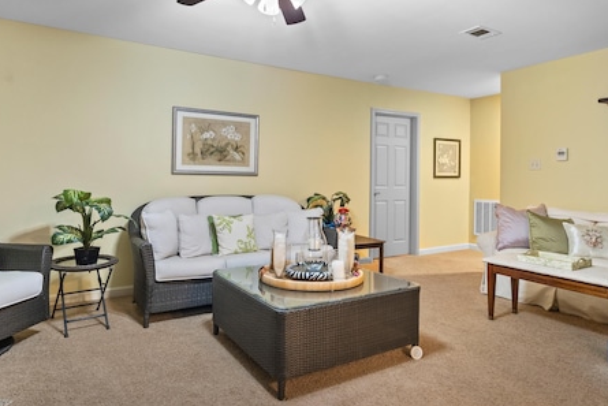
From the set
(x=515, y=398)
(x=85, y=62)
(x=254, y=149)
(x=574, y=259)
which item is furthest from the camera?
(x=254, y=149)

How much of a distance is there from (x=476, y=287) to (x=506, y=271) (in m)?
1.25

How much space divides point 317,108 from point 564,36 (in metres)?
2.55

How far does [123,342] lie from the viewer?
9.55 ft

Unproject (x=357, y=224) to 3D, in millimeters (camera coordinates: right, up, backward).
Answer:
(679, -268, -5502)

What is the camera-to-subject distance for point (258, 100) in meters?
4.62

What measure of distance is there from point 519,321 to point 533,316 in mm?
235

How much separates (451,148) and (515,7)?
3.47 m

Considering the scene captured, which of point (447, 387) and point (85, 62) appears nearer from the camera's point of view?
point (447, 387)

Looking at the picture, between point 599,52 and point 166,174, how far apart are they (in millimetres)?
4359

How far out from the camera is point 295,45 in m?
3.96

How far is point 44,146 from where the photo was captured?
352 centimetres

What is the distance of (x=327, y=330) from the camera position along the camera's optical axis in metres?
2.28

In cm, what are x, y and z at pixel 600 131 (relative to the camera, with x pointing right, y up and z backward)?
(287, 70, -415)

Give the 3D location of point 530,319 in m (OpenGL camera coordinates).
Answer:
(1.82, -0.92, -3.51)

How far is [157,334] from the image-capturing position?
3065mm

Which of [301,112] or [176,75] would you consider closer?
[176,75]

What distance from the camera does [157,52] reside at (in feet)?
13.1

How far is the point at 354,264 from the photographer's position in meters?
2.78

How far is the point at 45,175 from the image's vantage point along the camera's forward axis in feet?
11.6

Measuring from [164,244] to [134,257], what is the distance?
260 millimetres

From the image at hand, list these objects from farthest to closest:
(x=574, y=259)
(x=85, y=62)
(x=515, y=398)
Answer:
(x=85, y=62) > (x=574, y=259) > (x=515, y=398)

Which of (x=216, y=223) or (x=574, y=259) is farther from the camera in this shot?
(x=216, y=223)
